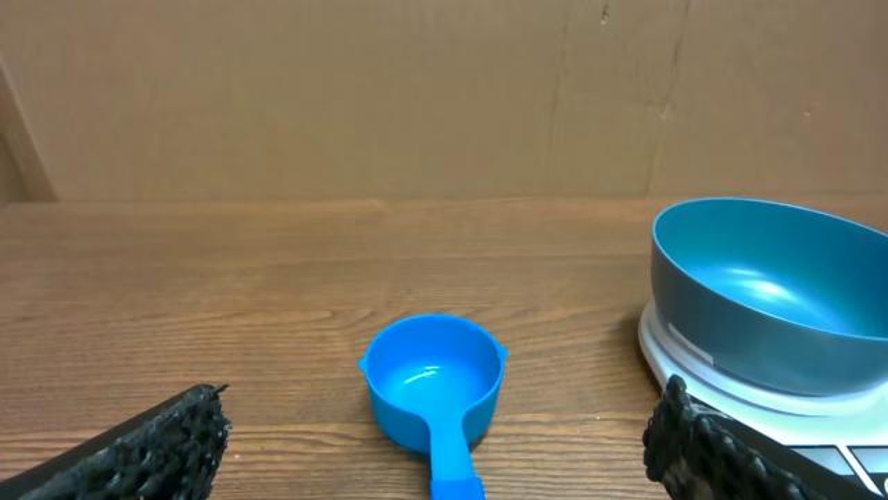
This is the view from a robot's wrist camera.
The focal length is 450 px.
The distance separating the scale at <830, 428> from the fingertips is 300 mm.
The forward distance from the fingertips along the tool axis to the blue scoop at <433, 363> is 190 mm.
To line the gripper up with the blue scoop at <433, 363>, it needs to move 9 mm to the left.
